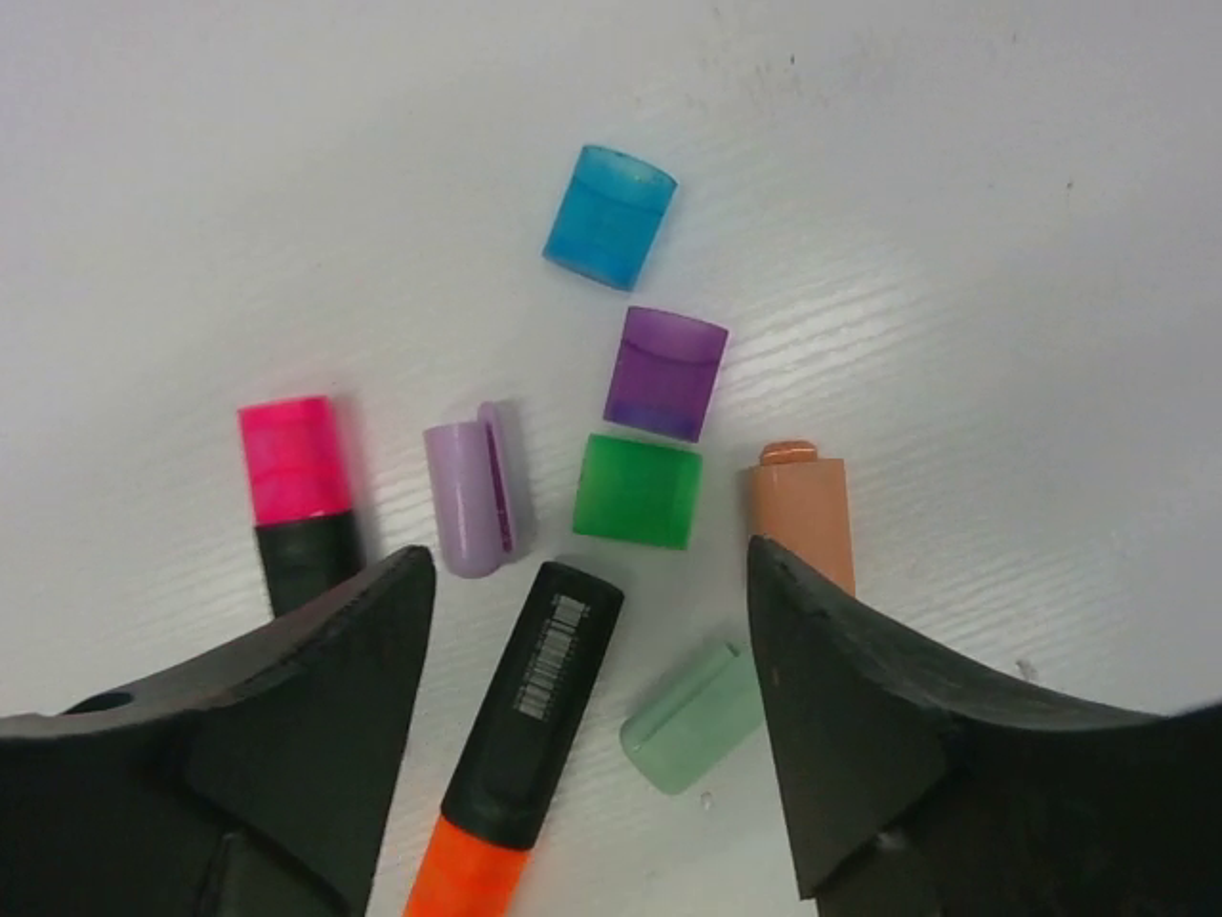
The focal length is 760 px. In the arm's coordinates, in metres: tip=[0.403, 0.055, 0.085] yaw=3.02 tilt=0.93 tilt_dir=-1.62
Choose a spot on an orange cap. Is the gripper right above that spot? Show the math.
Orange cap: at (468, 877)
Where the gripper would land: (613, 546)
Offset right in the image ≈ -0.039 m
Offset up in the image ≈ -0.086 m
Image right, in the arm's axes = (cos(yaw), sin(yaw)) = (cos(3.02), sin(3.02)) = (-0.993, 0.121)
Image up, in the arm's axes = (-sin(yaw), cos(yaw)) = (-0.121, -0.993)
Move = offset right × image right + offset up × image up = -0.039 × (-0.993, 0.121) + (-0.086) × (-0.121, -0.993) = (0.049, 0.081) m
Goal = tip + move = (0.403, 0.055) + (0.049, 0.081) = (0.452, 0.136) m
Distance to move = √(0.049² + 0.081²) = 0.095 m
Lined up (within 0.02 m)? 0.095 ≥ 0.02, so no
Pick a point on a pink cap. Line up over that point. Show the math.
Pink cap: at (296, 459)
Where the gripper would land: (613, 546)
Offset right in the image ≈ -0.083 m
Offset up in the image ≈ 0.024 m
Image right, in the arm's axes = (cos(yaw), sin(yaw)) = (cos(3.02), sin(3.02)) = (-0.993, 0.121)
Image up, in the arm's axes = (-sin(yaw), cos(yaw)) = (-0.121, -0.993)
Move = offset right × image right + offset up × image up = -0.083 × (-0.993, 0.121) + 0.024 × (-0.121, -0.993) = (0.080, -0.034) m
Goal = tip + move = (0.403, 0.055) + (0.080, -0.034) = (0.483, 0.021) m
Distance to move = √(0.080² + (-0.034)²) = 0.087 m
Lined up already (within 0.02 m)? 0.087 ≥ 0.02, so no
